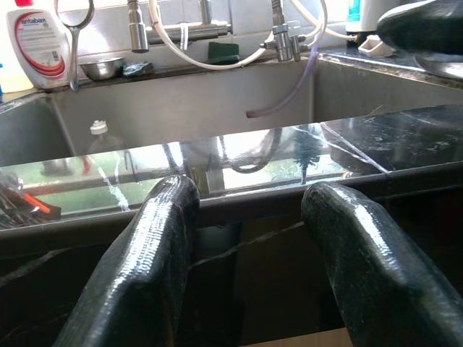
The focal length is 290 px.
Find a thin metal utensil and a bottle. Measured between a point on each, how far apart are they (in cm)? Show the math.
Thin metal utensil: pixel (74, 29), depth ≈ 54.4 cm
Bottle: pixel (42, 54), depth ≈ 52.7 cm
Difference in the image plane ≈ 7.4 cm
Depth difference = 54.4 − 52.7 = 1.7 cm
Total distance = √(difference in the image plane² + depth difference²) = √(7.4² + 1.7²) = 7.6 cm
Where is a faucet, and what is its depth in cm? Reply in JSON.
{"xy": [286, 46], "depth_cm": 44.6}
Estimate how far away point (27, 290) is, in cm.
13.2
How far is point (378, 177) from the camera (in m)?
0.125
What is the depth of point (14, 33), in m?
0.509
